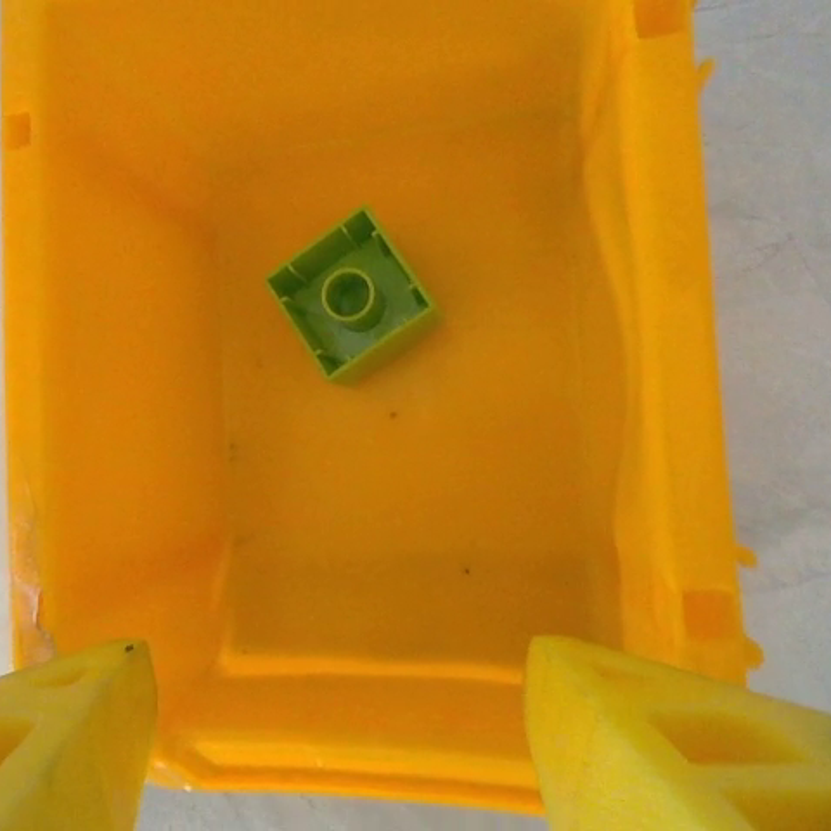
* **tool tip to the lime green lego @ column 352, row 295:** 11 cm
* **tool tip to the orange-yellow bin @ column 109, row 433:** 7 cm
